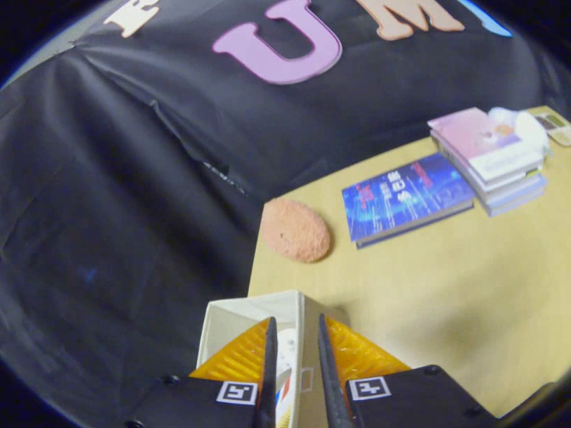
Measured from the camera, the blue book at (403,197) is 0.423 metres away.
The photo places the pale yellow wooden table at (473,302) at a depth of 0.244 metres.
In the comparison between the surface at (417,202) and the black cloth wall at (122,203), the closer to the camera is the surface at (417,202).
The distance between the camera and the surface at (422,248) comes out to 0.365 metres.
Relative to the camera, the surface at (312,161) sits at a depth of 0.766 metres.
The distance from the camera to the surface at (191,122) is 0.690 metres.
Between the surface at (337,127) and the surface at (202,275), the distance is 0.679 metres.
distance from the blue book at (403,197) to the pale yellow wooden table at (473,302) is roughly 0.269 metres
